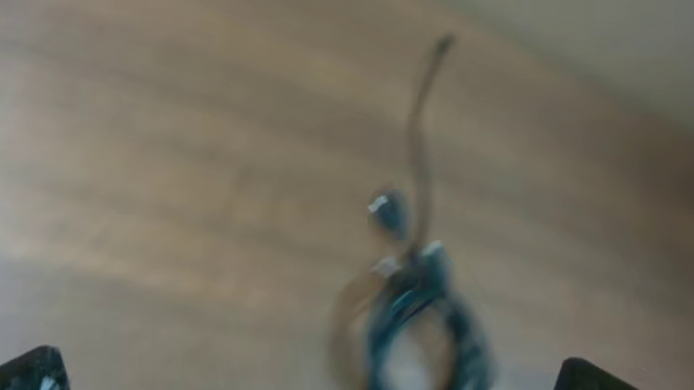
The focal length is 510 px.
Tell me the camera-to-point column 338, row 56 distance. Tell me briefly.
It's 18.7 inches away.
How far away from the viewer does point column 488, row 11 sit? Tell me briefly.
Roughly 24.2 inches from the viewpoint.
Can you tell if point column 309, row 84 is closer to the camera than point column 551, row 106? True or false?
true
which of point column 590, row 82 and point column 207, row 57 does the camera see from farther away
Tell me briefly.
It's point column 590, row 82.
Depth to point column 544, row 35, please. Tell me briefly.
Around 25.4 inches.
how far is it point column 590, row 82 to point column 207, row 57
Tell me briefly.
Around 20.5 inches, point to point.
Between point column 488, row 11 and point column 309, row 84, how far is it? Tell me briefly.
Roughly 11.3 inches in a straight line.
